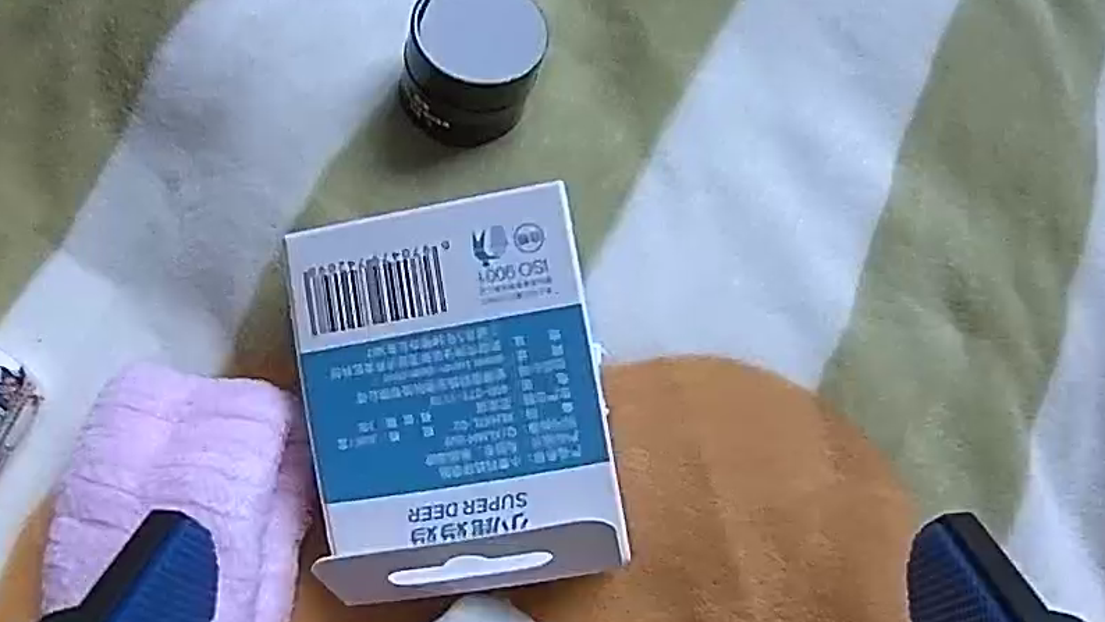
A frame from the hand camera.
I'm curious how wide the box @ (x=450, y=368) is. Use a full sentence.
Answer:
From the image, the width of the box @ (x=450, y=368) is estimated at 6.2 cm.
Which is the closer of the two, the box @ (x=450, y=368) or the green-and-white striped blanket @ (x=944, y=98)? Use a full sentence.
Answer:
The nearer to the camera, of the box @ (x=450, y=368) and the green-and-white striped blanket @ (x=944, y=98), is the box.
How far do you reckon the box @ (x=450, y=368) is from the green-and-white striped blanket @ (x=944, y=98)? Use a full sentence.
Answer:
The vector from the box @ (x=450, y=368) to the green-and-white striped blanket @ (x=944, y=98) has a length of 17.0 cm.
